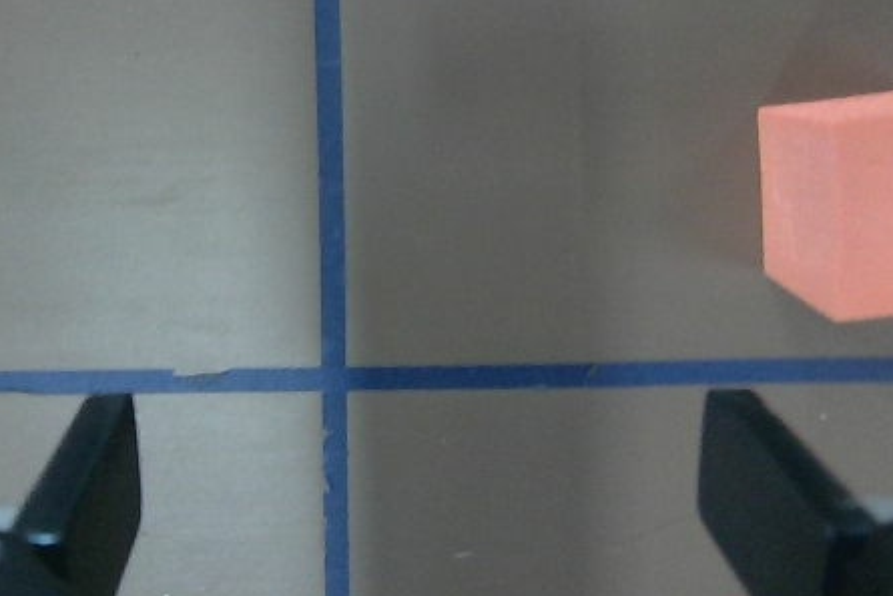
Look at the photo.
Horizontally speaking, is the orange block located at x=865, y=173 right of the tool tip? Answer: Yes
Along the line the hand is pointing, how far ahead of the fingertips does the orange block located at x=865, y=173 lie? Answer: 14.0 centimeters more.
